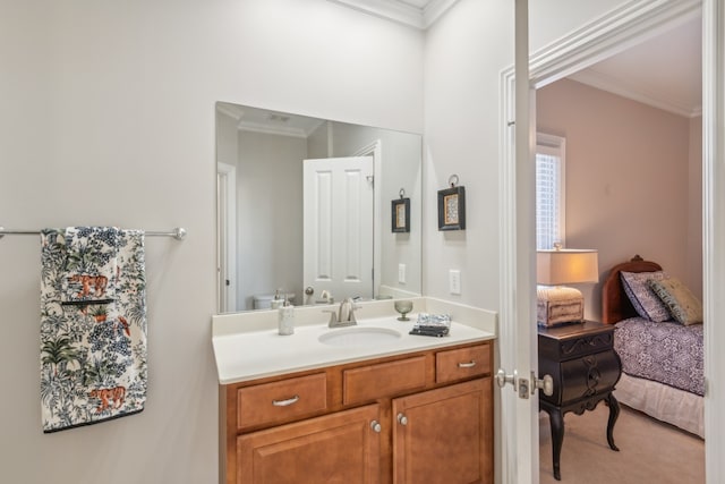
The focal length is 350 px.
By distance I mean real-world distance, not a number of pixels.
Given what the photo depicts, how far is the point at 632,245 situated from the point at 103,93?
162 inches

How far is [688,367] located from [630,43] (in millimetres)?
2265

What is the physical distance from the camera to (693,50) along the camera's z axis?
2.53m

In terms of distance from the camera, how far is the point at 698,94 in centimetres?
337

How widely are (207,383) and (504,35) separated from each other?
2168mm

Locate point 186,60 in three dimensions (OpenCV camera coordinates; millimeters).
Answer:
(-817, -841, 1624)

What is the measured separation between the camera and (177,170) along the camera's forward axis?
1.60 metres

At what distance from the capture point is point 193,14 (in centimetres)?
164

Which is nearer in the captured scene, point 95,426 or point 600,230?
point 95,426

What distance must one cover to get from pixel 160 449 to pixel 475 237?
1769 millimetres

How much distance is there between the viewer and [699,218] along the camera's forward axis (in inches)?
148

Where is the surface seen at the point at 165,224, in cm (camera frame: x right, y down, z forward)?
(-89, -8, 158)

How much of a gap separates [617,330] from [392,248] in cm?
216

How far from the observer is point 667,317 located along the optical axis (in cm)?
289

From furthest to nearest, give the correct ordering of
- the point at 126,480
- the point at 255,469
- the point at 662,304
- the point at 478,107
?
the point at 662,304, the point at 478,107, the point at 126,480, the point at 255,469

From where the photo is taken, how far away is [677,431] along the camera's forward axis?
2.38 metres

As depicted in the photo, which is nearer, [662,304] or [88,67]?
[88,67]

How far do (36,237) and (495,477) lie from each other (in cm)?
231

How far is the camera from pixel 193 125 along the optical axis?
1.64 m

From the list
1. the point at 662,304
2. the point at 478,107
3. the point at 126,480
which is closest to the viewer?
the point at 126,480

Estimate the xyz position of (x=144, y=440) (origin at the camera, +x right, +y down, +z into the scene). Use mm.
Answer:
(-935, 850, 1501)

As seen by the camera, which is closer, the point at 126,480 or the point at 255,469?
the point at 255,469

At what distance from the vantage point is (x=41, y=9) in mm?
1396
